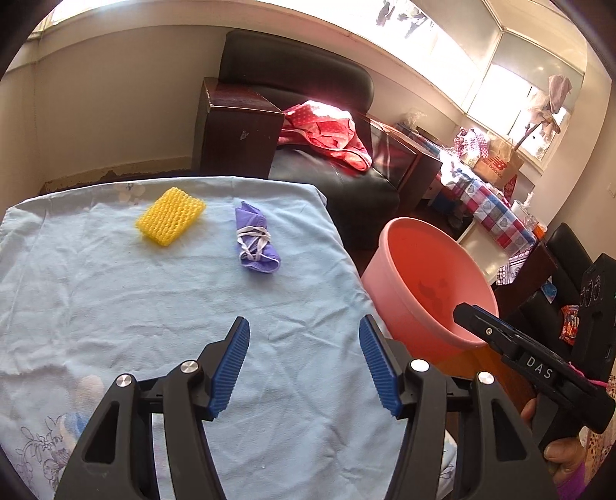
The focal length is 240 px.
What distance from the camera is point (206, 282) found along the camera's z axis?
8.37 inches

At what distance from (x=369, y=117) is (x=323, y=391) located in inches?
46.45

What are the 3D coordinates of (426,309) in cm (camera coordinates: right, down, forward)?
(23.5, 9.4, 41.6)

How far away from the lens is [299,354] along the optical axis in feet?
0.635

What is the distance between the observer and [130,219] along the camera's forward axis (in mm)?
224

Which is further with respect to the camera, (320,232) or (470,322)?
(320,232)

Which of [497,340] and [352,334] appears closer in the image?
[497,340]

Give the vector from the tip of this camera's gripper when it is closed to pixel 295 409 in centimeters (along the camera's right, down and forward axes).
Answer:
(-0.8, 8.1, 2.8)

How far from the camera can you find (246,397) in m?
0.155

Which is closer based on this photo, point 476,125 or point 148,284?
point 148,284

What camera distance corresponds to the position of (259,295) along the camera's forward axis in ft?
0.731

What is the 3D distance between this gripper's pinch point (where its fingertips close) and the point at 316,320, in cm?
9.4

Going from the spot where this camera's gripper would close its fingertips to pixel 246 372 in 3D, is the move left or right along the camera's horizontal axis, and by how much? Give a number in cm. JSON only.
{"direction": "left", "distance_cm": 4.7}

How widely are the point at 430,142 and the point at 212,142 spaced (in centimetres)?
155.7

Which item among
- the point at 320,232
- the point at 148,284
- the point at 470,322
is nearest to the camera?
the point at 470,322

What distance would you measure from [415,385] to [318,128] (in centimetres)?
92.7

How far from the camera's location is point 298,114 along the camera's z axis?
733 millimetres

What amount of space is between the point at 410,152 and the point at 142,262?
2.982ft

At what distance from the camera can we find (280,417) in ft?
0.497

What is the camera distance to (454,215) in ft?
5.896

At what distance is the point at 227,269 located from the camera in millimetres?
231

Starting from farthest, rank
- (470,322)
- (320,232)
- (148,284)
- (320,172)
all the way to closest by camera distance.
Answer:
(320,172) > (320,232) > (148,284) > (470,322)

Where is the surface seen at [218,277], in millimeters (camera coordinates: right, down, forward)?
(-86, 16, 221)

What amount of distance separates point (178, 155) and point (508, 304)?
2.050m

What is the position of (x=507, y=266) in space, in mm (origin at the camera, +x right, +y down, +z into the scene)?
(1161, 32, 1007)

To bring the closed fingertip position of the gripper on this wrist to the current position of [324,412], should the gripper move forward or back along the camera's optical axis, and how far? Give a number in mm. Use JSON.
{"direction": "forward", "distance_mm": 30}

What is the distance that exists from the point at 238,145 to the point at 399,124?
1556 mm
